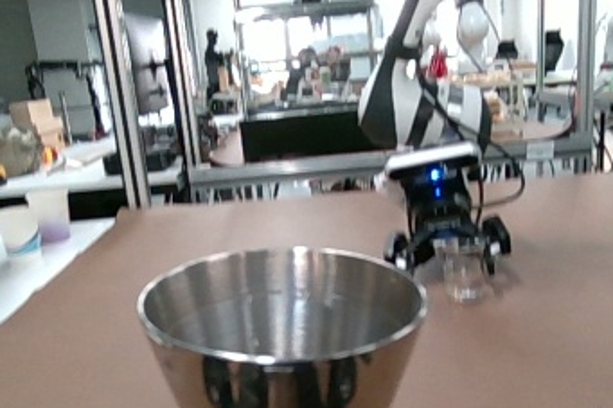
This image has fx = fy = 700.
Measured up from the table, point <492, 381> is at 0.0 centimetres.
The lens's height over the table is 26.3 centimetres.
